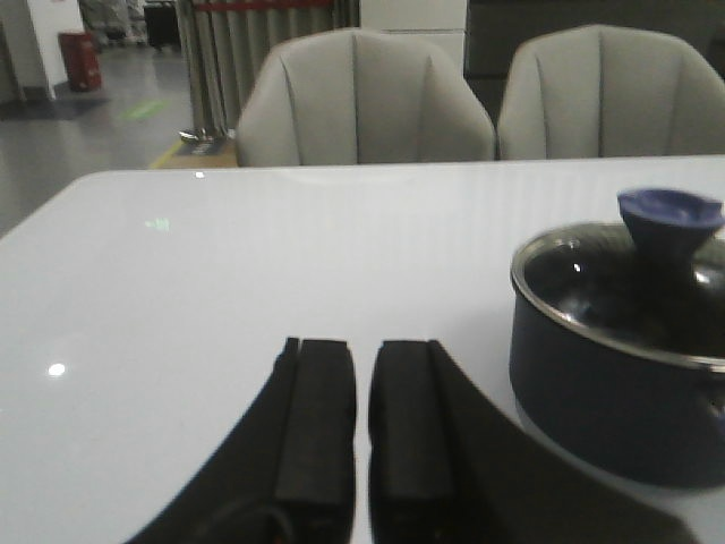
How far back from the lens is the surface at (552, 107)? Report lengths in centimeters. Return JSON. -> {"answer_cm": 113.1}
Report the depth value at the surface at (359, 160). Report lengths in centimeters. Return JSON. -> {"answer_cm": 116.1}
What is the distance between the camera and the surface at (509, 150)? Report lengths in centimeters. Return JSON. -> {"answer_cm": 105.7}
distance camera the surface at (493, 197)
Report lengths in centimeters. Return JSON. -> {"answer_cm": 74.1}
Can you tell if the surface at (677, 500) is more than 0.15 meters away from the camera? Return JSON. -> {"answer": true}
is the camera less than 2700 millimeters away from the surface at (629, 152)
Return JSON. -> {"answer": true}
